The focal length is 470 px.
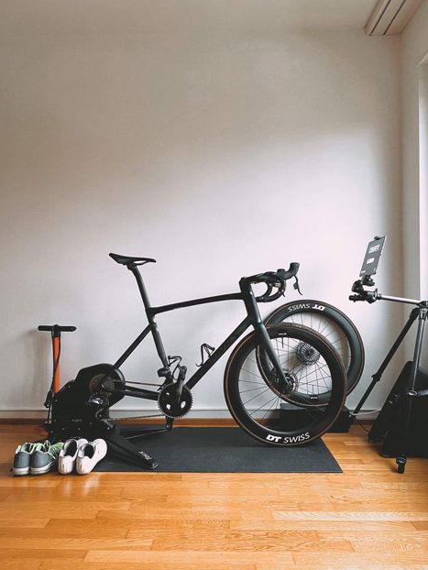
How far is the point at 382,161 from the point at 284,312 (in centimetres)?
121

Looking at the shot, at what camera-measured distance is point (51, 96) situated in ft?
10.5

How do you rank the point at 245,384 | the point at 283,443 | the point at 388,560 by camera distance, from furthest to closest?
the point at 245,384
the point at 283,443
the point at 388,560

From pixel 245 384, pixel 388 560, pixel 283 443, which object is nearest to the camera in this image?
pixel 388 560

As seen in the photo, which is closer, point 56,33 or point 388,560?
point 388,560

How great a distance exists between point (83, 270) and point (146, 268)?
0.42 meters

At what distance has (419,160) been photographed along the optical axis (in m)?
2.86

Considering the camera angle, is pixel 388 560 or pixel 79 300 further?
pixel 79 300

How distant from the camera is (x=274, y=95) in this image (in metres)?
3.15

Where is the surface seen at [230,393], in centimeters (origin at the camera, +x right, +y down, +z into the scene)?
(9, 61, 263)

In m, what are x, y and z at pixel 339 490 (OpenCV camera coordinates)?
(0.57, 0.93, 2.12)

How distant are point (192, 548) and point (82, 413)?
120cm

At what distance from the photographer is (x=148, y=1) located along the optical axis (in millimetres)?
2804

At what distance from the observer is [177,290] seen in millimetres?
3146

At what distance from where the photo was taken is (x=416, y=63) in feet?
9.39

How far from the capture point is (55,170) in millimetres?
3184

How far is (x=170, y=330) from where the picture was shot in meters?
3.14

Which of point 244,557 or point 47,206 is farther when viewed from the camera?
point 47,206

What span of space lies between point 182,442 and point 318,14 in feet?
9.07

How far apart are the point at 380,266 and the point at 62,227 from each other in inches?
84.4

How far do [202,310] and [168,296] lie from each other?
0.80 ft

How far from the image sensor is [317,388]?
310cm

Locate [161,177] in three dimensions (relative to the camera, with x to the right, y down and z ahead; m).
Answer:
(-0.35, -0.72, 3.15)
